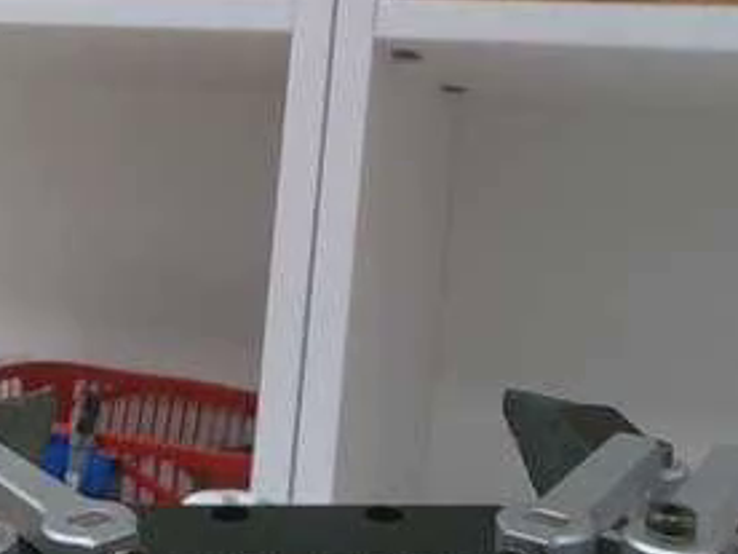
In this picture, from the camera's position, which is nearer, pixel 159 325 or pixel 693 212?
pixel 693 212

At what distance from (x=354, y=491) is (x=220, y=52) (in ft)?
0.79

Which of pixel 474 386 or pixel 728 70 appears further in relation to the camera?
pixel 474 386

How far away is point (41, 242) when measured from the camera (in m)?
0.77

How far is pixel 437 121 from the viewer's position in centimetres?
62.9

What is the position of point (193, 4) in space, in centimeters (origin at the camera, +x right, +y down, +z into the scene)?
(-8.2, -12.9, 48.1)

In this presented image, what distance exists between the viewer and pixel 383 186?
0.51 m

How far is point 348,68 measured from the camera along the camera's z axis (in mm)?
465

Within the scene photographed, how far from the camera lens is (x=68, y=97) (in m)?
0.76

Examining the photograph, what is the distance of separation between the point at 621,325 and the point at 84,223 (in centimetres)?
38.1

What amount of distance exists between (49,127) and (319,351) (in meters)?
0.39

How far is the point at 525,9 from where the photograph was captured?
445 mm

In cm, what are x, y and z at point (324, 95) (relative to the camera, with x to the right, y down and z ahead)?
(-2.0, -8.2, 47.0)

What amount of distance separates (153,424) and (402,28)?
0.39 metres

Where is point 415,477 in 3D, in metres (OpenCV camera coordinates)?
(0.027, 0.124, 0.676)

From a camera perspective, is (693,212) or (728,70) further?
(693,212)

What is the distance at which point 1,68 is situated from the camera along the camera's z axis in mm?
728

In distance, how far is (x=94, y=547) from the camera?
0.407 feet

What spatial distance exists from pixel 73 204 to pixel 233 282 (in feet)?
0.46

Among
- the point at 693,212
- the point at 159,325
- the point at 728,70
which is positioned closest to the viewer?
the point at 728,70

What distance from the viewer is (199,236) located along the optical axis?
0.74 metres

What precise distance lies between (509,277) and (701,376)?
5.01 inches

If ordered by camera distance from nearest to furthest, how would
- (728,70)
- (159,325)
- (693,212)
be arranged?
(728,70)
(693,212)
(159,325)
